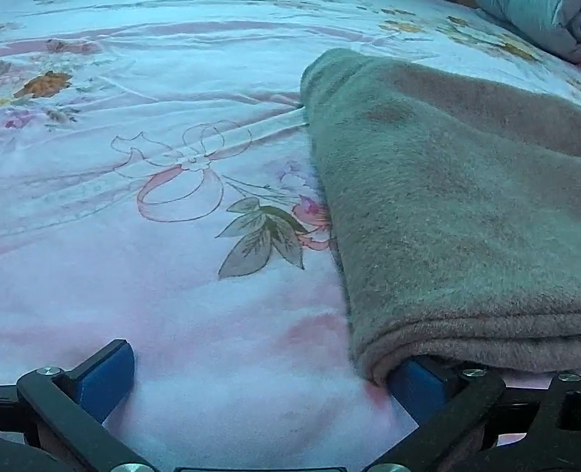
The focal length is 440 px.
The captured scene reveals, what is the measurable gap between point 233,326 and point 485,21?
1.30 m

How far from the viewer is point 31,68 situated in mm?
385

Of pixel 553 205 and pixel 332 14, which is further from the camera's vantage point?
pixel 332 14

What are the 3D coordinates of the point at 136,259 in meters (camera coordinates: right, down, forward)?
(-0.069, 0.011, 0.188)

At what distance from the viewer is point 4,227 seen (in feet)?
0.64

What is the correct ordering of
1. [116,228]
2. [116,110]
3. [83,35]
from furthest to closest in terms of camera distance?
[83,35] > [116,110] > [116,228]

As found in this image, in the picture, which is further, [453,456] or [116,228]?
[116,228]

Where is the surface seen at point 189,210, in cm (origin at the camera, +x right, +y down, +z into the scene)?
(-5.1, -1.3, 22.0)

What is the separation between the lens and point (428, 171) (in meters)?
0.19

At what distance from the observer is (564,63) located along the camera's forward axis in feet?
2.80

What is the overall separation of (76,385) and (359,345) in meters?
0.10

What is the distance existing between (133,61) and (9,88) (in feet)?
0.43

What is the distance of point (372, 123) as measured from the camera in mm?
228

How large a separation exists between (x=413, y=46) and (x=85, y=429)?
63.6 centimetres

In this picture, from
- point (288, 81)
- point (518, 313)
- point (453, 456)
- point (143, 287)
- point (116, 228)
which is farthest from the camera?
point (288, 81)

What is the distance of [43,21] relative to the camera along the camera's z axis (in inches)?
21.25

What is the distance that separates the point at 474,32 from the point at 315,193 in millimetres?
839

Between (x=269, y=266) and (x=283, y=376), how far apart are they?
5.7cm

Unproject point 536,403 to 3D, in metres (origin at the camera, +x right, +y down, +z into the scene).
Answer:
(0.057, 0.038, 0.084)

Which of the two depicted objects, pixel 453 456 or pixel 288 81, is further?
pixel 288 81

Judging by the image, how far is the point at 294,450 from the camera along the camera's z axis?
130 mm

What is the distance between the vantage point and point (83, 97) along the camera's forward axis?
0.33 metres

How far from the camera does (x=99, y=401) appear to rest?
110 millimetres
